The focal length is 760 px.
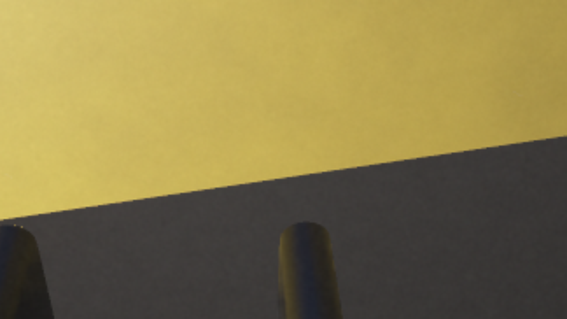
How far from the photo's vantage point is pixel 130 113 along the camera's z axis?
1.567 ft

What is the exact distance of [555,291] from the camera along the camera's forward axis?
1927 mm

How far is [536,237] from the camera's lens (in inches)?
71.31

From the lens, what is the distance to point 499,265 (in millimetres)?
1869

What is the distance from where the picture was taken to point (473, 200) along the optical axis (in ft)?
5.703

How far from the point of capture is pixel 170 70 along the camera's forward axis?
1.504ft

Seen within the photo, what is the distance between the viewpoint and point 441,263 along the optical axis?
1863 millimetres
